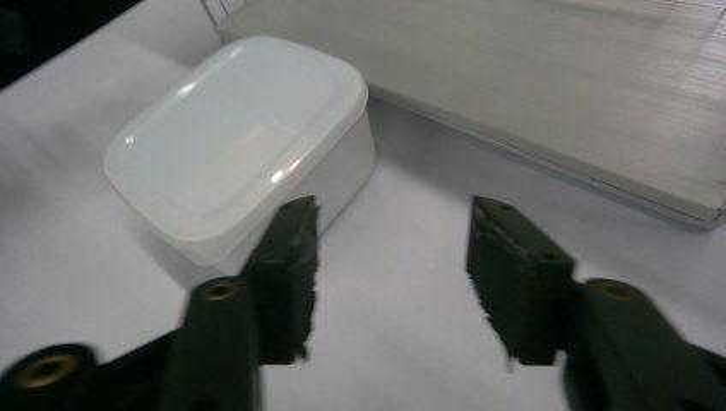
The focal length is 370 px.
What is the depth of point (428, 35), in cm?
27.5
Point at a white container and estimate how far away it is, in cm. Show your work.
Location: (252, 141)
Opposite edges: (158, 232), (354, 69)
Span in pixels = sqrt((354 - 158)^2 + (232 - 69)^2) = 255 px
Actual span: about 12.1 cm
Distance from the camera = focal length * actual span / span in pixels = 370 * 12.1 / 255 = 17.6 cm
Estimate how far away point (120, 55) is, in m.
0.374
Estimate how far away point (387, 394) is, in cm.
16.7
